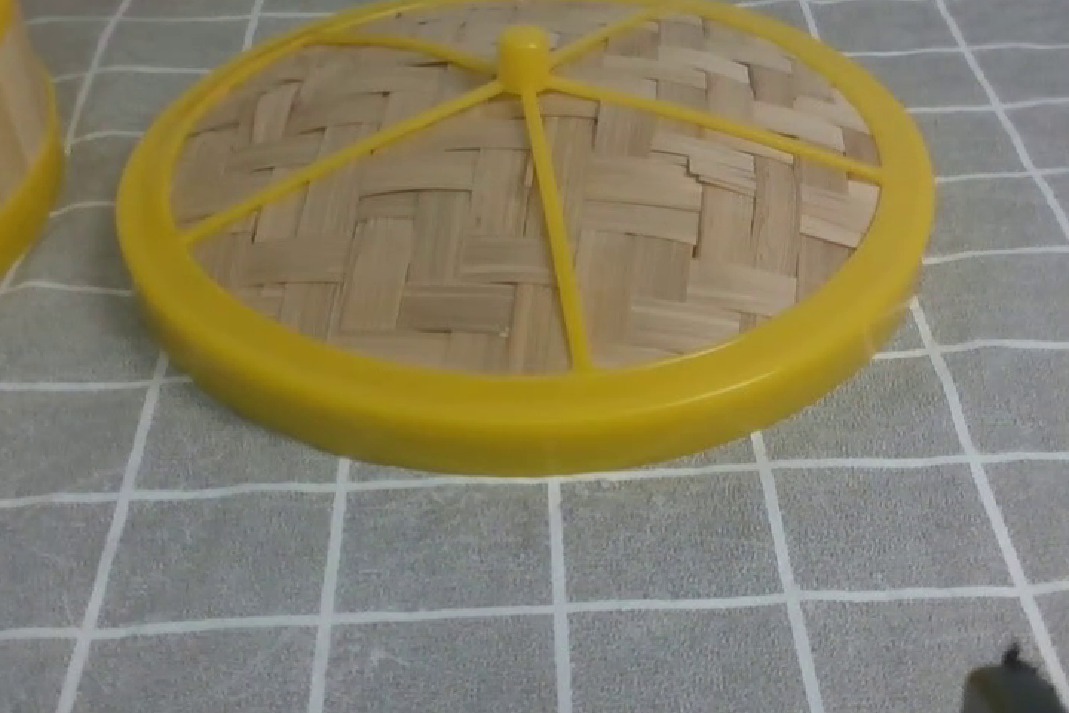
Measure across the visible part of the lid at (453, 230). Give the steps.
True span ~ 21.4 cm
Edge pixels: (118, 230), (931, 230)
Span in the image = 931 - 118 = 813 px
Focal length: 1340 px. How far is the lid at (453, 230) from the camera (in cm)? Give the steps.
Depth = focal length * true span / span in the image = 1340 * 21.4 / 813 = 35.3 cm
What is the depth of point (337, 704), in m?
0.266
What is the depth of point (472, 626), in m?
0.280
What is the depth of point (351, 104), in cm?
37.4
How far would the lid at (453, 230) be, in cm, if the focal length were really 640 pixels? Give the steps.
Depth = focal length * true span / span in the image = 640 * 21.4 / 813 = 16.8 cm
